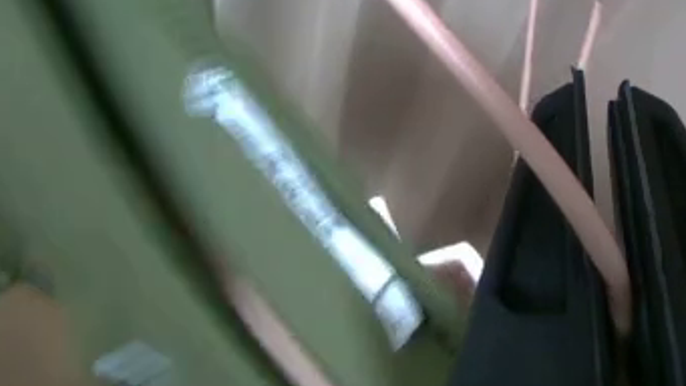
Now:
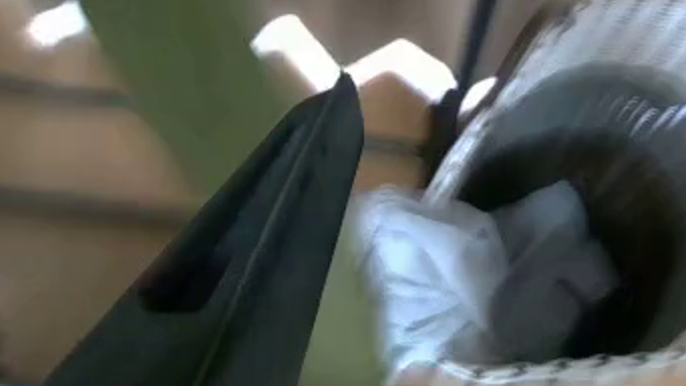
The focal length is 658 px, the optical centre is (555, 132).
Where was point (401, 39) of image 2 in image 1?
[465, 240]
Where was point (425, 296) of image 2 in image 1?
out of view
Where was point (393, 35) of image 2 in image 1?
[460, 235]
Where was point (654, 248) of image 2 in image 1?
out of view
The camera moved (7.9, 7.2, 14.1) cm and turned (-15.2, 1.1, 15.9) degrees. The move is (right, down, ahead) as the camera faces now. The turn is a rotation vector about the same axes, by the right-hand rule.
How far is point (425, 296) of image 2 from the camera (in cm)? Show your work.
In image 1: out of view, so can't triangulate
Depth by eye: about 50.8 cm
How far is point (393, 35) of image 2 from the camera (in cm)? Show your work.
In image 1: (460, 235)
Lens distortion: small
With the camera's turn undone = (460, 235) rotated by (15.2, -1.1, -15.9) degrees = (456, 85)
Disparity in x = 456 - 393 = 63 px
Pixels from centre = 456 - 555 = -99 px
Depth = (focal length * move right - pixels from centre * move ahead) / disparity = (658 * 7.9 - (-99) * 14.1) / 63 = (5198.2 - (-1395.9)) / 63 = 6594.1 / 63 = 104.7 cm
